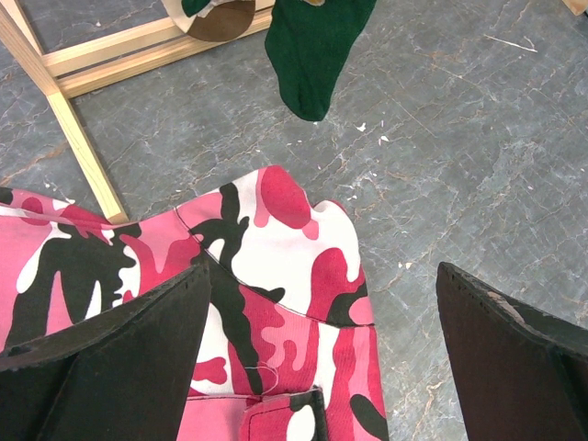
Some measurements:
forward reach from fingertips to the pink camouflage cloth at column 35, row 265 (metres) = 0.064
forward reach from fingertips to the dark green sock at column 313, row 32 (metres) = 0.123
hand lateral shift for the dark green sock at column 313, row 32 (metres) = left: 0.004
